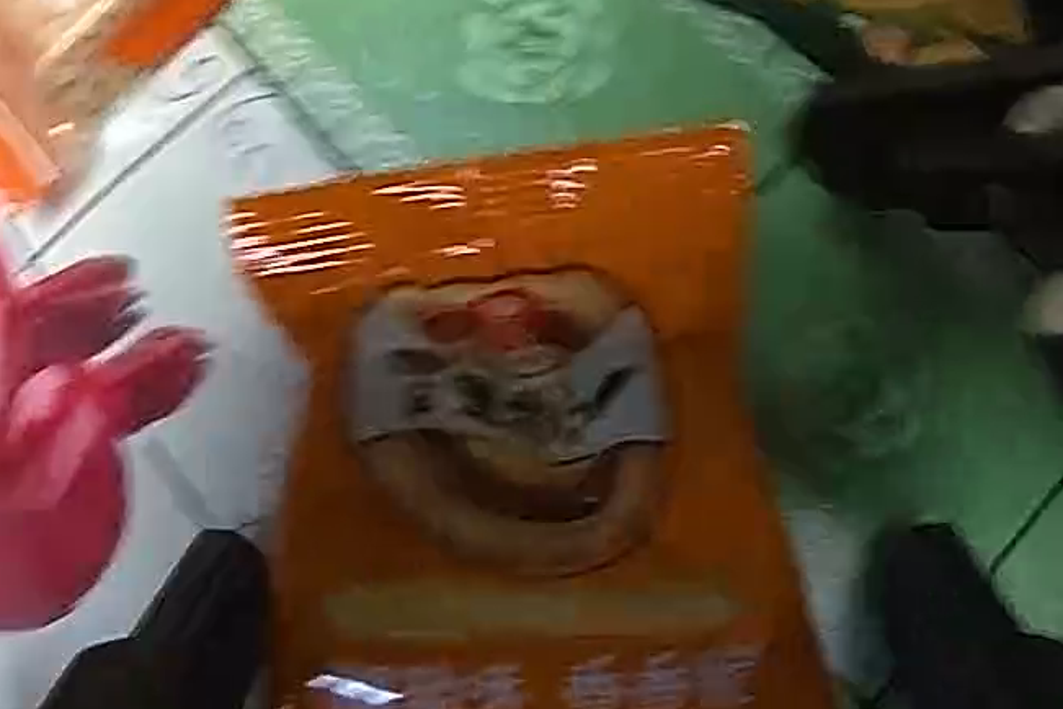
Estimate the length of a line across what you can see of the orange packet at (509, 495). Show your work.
Real size ≈ 5.1 cm
Endpoints: (280, 529), (760, 459)
Apparent size = √((760 - 280)² + (529 - 459)²) = 485 px
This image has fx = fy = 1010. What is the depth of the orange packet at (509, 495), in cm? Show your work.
Depth = focal length · real size / apparent size = 1010 · 5.1 / 485 = 10.6 cm
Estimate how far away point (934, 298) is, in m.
0.130
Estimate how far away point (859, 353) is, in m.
0.128
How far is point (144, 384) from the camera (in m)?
0.129
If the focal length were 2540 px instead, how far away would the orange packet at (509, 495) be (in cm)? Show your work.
Depth = focal length · real size / apparent size = 2540 · 5.1 / 485 = 26.7 cm
